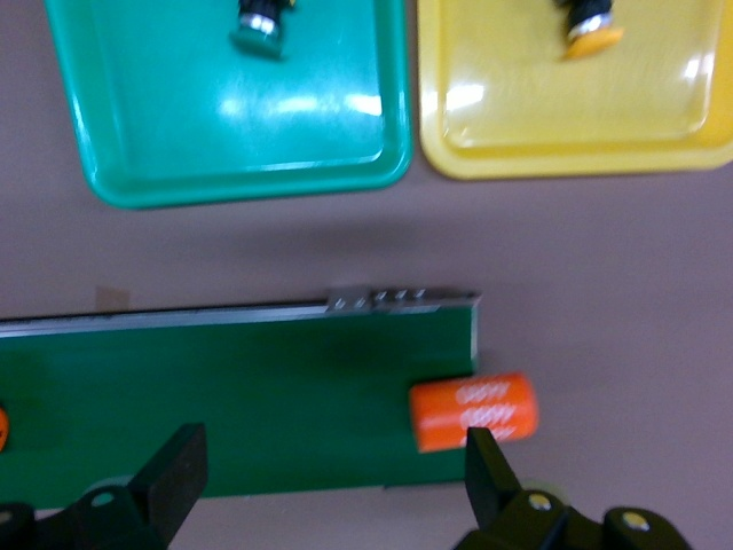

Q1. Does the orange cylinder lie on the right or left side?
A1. right

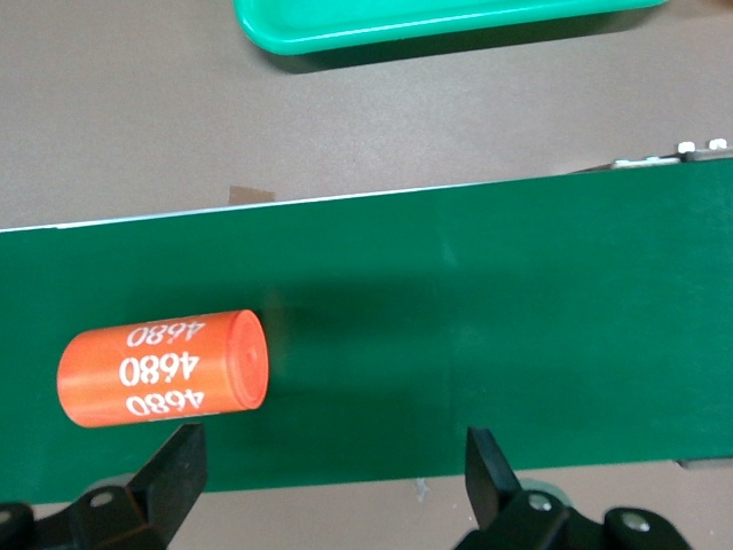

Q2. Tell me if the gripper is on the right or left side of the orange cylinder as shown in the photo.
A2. right

